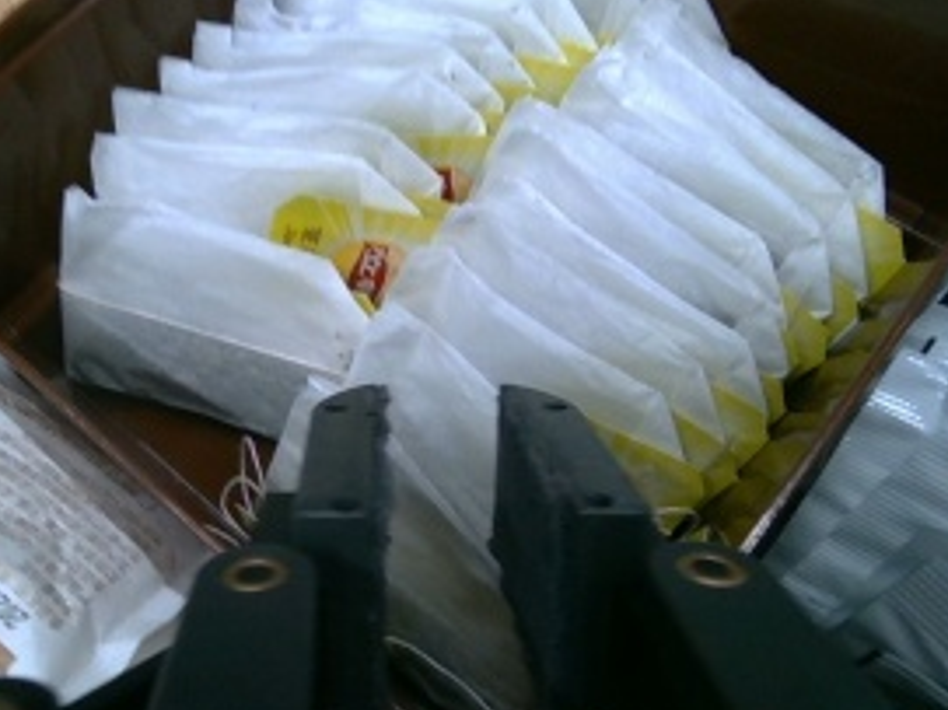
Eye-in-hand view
The brown divided tray near (942, 64) — depth? (in millimetres)
About 114 mm.

How long does the white tea bag near (215, 348) measure from end to end? (in millimetres)
About 54 mm.

Guess how far the white tea bag near (215, 348) is from the lens. (in millimetres)
About 135 mm.

